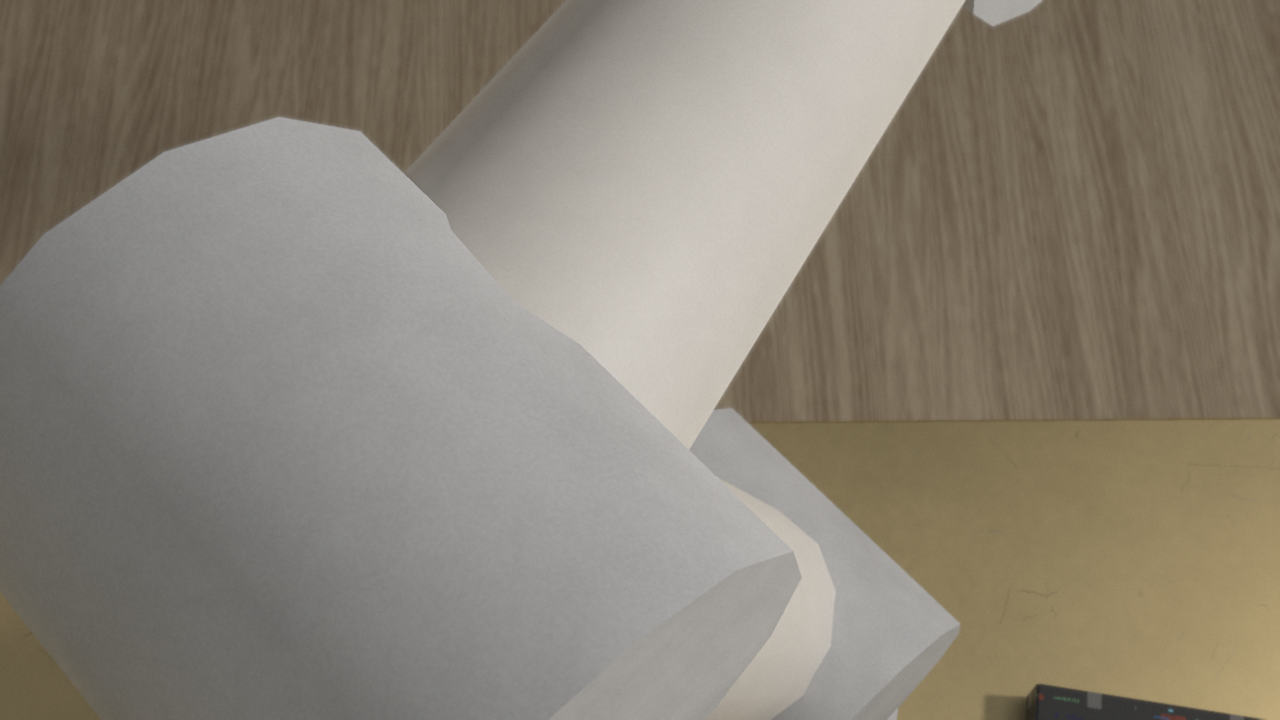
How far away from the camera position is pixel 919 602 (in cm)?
53.6

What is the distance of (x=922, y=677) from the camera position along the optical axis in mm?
581

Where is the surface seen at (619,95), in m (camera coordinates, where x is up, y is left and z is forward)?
(0.050, 0.004, 0.309)

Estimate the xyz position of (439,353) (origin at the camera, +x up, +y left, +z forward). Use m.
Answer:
(0.001, 0.030, 0.246)

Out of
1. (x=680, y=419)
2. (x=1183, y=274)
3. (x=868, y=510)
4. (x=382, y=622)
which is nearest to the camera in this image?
(x=382, y=622)

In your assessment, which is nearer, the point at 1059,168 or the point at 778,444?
the point at 778,444

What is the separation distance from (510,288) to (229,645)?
0.250 ft

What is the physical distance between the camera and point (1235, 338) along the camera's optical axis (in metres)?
1.53

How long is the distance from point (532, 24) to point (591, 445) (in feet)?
4.88

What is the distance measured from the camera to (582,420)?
0.25m

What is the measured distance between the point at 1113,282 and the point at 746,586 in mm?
1378

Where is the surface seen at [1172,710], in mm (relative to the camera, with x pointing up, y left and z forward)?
(-139, -211, 646)

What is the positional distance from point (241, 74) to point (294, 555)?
1.50 metres

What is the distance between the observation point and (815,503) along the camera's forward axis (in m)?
0.55

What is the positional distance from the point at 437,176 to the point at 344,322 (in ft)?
0.20

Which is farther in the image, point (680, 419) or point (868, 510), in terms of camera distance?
point (868, 510)

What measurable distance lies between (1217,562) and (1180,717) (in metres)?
0.08

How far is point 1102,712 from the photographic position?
2.118 feet

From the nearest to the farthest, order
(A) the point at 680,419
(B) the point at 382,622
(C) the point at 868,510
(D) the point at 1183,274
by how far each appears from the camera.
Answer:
(B) the point at 382,622
(A) the point at 680,419
(C) the point at 868,510
(D) the point at 1183,274

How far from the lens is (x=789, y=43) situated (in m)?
0.34

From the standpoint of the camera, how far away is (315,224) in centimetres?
25.7

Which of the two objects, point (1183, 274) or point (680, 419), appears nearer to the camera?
point (680, 419)

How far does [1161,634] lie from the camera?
0.68 m
